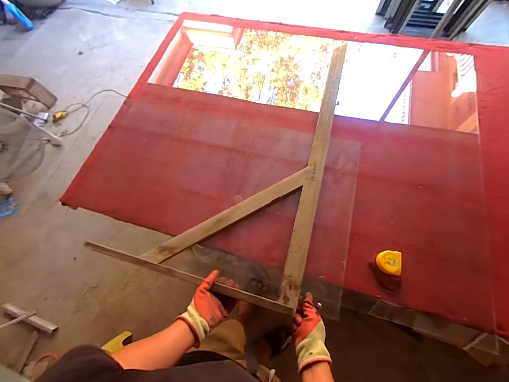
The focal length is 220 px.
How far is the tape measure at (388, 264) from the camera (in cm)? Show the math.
Edge pixels: (375, 263), (401, 263)
True span ≈ 8.4 cm
Apparent span = 401 - 375 = 26 px
Distance = focal length * true span / apparent span = 220 * 8.4 / 26 = 71.1 cm
